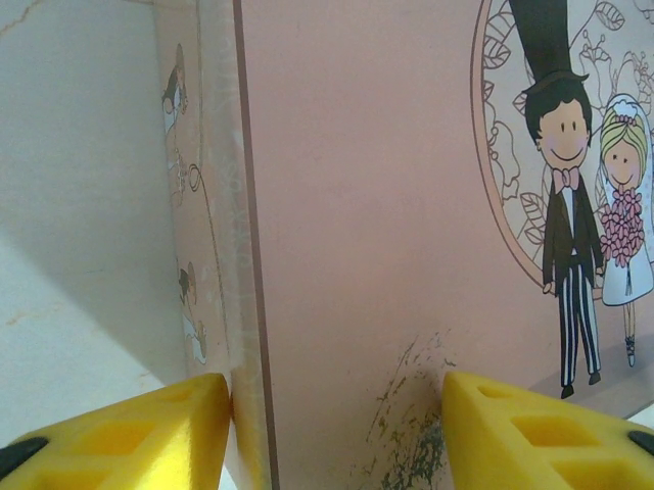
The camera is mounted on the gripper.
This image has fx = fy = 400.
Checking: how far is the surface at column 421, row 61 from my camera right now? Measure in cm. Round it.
9 centimeters
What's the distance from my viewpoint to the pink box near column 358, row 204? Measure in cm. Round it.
8 centimeters
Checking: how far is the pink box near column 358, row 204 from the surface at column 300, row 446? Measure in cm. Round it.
5 centimeters
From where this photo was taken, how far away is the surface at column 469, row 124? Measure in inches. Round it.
4 inches
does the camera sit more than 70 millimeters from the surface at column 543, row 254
yes
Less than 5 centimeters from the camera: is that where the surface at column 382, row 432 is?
no
